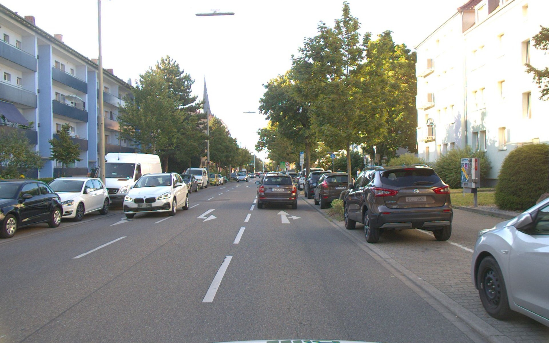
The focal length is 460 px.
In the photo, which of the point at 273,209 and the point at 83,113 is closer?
the point at 273,209

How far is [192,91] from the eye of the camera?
60.8 meters

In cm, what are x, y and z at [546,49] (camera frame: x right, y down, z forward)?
(741, -314, 1276)

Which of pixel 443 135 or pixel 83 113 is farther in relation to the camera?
pixel 83 113

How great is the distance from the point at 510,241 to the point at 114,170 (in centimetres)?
2106

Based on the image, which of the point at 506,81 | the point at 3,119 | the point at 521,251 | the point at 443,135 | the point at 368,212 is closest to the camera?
the point at 521,251

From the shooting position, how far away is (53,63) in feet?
137

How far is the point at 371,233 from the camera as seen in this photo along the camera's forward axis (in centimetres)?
974

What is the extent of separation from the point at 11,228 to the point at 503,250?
37.9 feet

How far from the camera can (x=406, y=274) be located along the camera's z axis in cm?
694

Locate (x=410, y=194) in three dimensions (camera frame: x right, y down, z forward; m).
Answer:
(2.70, 0.50, 9.46)

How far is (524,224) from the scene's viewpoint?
4.30m

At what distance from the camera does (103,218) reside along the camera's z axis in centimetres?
1733

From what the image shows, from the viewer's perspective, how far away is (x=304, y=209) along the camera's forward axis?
19.3 m

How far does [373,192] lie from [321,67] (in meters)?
7.24

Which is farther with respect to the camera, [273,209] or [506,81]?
[506,81]

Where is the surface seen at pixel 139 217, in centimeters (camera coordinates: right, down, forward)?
(-501, 169, 1660)

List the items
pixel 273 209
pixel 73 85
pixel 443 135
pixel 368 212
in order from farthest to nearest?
1. pixel 73 85
2. pixel 443 135
3. pixel 273 209
4. pixel 368 212

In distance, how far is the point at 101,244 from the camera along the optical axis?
10034 millimetres

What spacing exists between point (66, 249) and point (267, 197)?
10.1 meters

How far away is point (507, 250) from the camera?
461cm

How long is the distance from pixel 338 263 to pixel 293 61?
9.72 metres

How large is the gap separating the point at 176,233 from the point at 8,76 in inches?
1213
